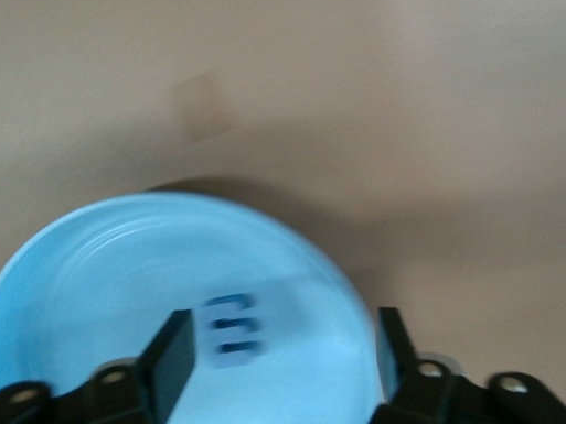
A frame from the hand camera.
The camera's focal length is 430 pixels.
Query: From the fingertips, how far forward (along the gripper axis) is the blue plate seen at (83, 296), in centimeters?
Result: 4.8 centimetres
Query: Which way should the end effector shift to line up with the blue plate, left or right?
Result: left
